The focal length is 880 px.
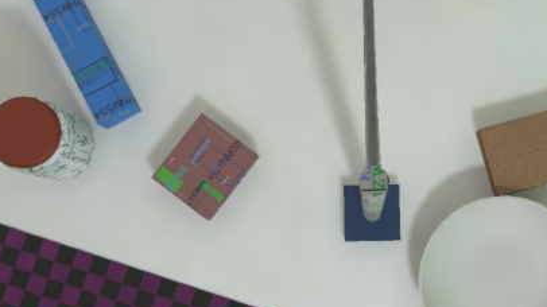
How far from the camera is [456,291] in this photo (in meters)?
0.930

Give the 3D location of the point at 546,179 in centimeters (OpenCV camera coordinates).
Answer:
(29.0, 2.8, 91.1)

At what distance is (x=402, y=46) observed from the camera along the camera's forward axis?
973mm

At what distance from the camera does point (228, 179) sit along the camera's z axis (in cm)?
94.9

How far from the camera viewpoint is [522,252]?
92.7 cm

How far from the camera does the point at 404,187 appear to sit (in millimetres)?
954

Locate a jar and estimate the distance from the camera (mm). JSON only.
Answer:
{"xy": [39, 139], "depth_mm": 884}

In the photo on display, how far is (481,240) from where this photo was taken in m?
0.933

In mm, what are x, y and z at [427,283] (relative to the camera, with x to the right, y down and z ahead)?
(162, 137, 911)

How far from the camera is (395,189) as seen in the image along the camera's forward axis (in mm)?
940

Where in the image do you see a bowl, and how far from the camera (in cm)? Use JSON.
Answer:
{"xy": [505, 283], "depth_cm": 92.6}

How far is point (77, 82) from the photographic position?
96.9 centimetres
